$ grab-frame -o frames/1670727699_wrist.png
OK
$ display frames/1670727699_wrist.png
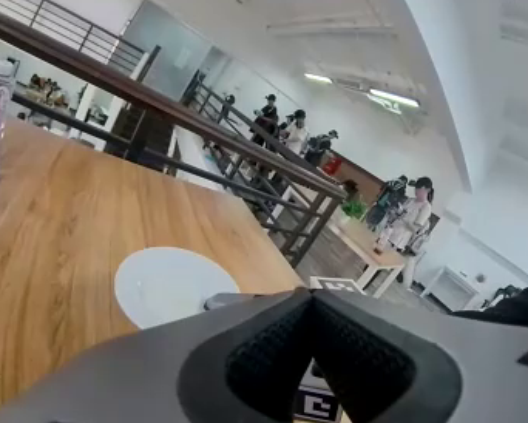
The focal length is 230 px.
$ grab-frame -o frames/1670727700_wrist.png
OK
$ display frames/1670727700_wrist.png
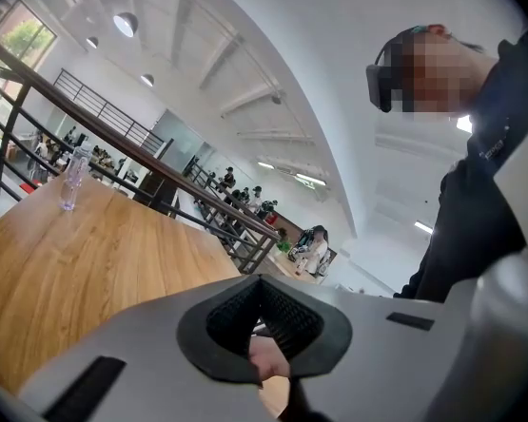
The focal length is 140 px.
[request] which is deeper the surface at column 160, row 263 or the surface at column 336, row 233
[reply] surface at column 336, row 233
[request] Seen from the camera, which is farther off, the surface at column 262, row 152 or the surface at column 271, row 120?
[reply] surface at column 262, row 152
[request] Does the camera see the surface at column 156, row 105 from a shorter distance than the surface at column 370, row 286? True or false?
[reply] false
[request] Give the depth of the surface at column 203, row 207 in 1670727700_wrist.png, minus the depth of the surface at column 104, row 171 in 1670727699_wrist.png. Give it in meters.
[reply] 2.84
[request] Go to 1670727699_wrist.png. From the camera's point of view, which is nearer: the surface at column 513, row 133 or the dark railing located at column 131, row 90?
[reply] dark railing located at column 131, row 90
